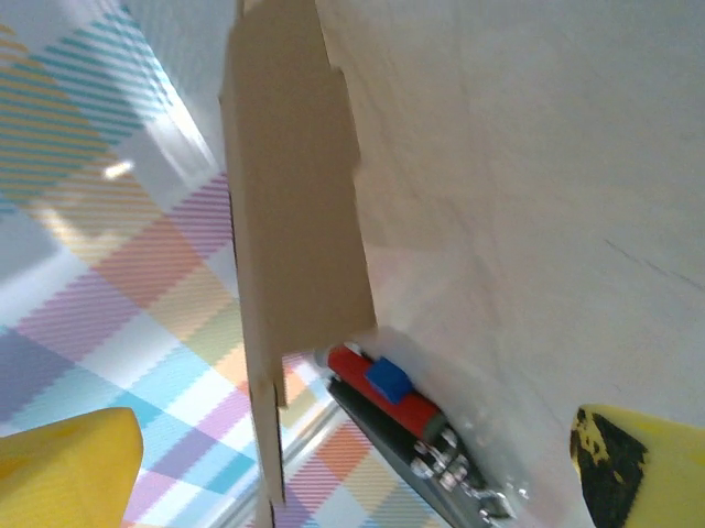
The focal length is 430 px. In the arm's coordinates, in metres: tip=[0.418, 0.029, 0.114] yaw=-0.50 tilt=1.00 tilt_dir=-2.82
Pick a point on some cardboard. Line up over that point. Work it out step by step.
Cardboard: at (292, 151)
Where the gripper would land: (609, 170)
Gap right in the image: about -0.073 m
Gap up in the image: about -0.007 m (measured in the arm's xy plane; from this camera angle, the point appears above the landing spot)
Image right, in the arm's axes = (cos(yaw), sin(yaw)) = (cos(-0.50), sin(-0.50)) = (0.878, -0.479)
Image up, in the arm's axes = (-sin(yaw), cos(yaw)) = (0.479, 0.878)
Move = gap right * image right + gap up * image up = -0.073 * (0.878, -0.479) + (-0.007) * (0.479, 0.878) = (-0.067, 0.029) m
New position = tip + move = (0.418, 0.029) + (-0.067, 0.029) = (0.351, 0.058) m
Length of the move = sqrt((-0.067)^2 + 0.029^2) = 0.073 m
Lined up before the move (within 0.02 m)? 0.073 >= 0.02, so no
